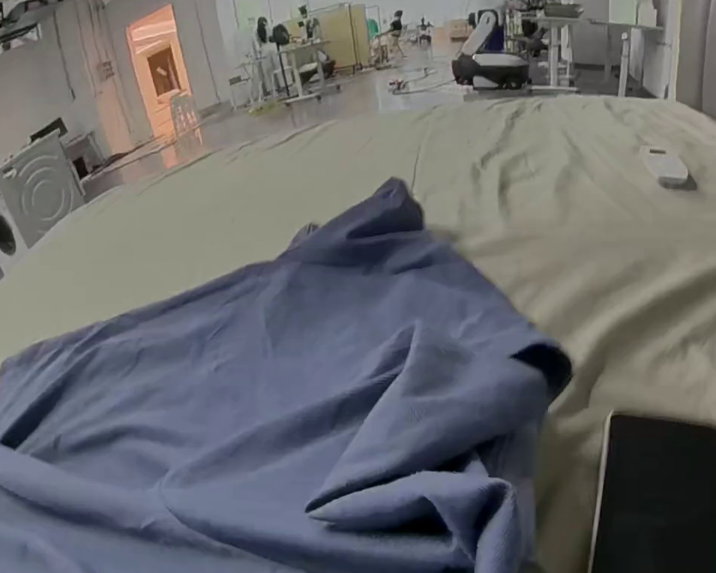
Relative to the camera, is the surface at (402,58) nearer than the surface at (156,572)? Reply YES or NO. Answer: NO
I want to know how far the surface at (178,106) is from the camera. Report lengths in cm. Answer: roughly 622.1 cm
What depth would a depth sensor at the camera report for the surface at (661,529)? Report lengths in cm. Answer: roughly 13.2 cm
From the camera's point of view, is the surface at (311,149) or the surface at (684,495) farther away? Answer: the surface at (311,149)
